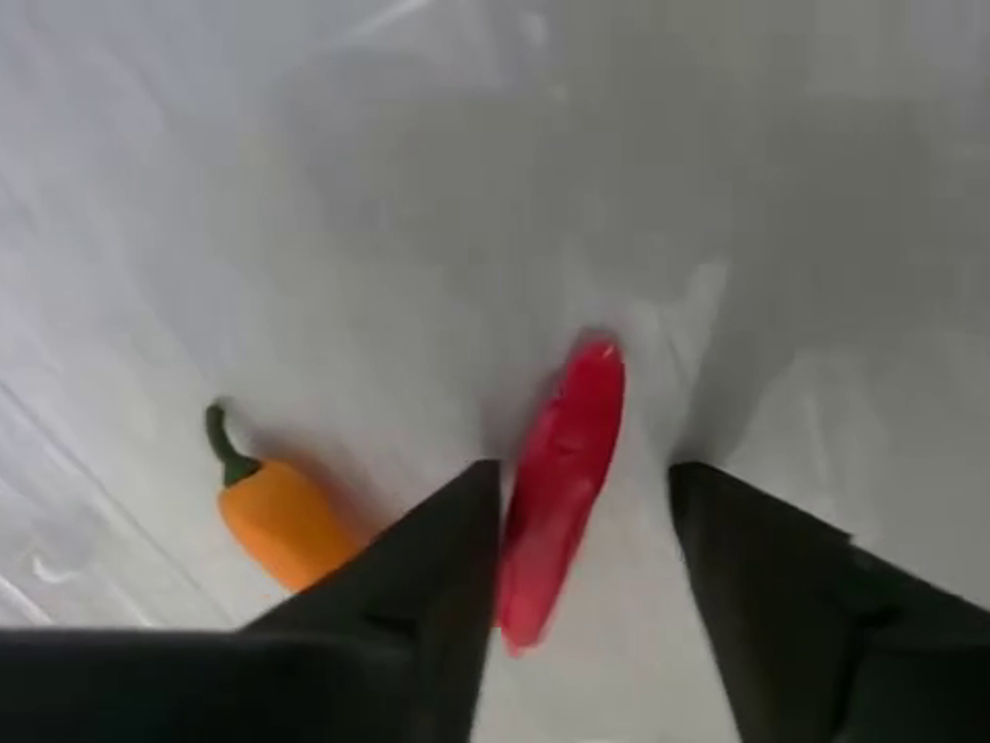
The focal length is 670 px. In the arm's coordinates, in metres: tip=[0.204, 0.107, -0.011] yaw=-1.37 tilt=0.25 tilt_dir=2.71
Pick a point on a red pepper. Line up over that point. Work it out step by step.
Red pepper: at (566, 490)
Where the gripper would land: (601, 495)
Error right in the image ~ -0.005 m
Error up in the image ~ 0.009 m
Image right, in the arm's axes = (cos(yaw), sin(yaw)) = (cos(-1.37), sin(-1.37)) = (0.199, -0.980)
Image up, in the arm's axes = (-sin(yaw), cos(yaw)) = (0.980, 0.199)
Move = error right * image right + error up * image up = -0.005 * (0.199, -0.980) + 0.009 * (0.980, 0.199) = (0.008, 0.007) m
Goal = tip + move = (0.204, 0.107) + (0.008, 0.007) = (0.212, 0.114) m
Distance to move = sqrt(0.008**2 + 0.007**2) = 0.011 m
Lined up already (within 0.02 m)? 0.011 < 0.02, so yes
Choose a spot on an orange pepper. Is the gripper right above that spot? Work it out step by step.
Orange pepper: at (277, 519)
Where the gripper would land: (601, 495)
Error right in the image ~ -0.051 m
Error up in the image ~ -0.001 m
Image right, in the arm's axes = (cos(yaw), sin(yaw)) = (cos(-1.37), sin(-1.37)) = (0.199, -0.980)
Image up, in the arm's axes = (-sin(yaw), cos(yaw)) = (0.980, 0.199)
Move = error right * image right + error up * image up = -0.051 * (0.199, -0.980) + (-0.001) * (0.980, 0.199) = (-0.011, 0.050) m
Goal = tip + move = (0.204, 0.107) + (-0.011, 0.050) = (0.193, 0.157) m
Distance to move = sqrt((-0.011)**2 + 0.050**2) = 0.051 m
Lined up (within 0.02 m)? 0.051 >= 0.02, so no
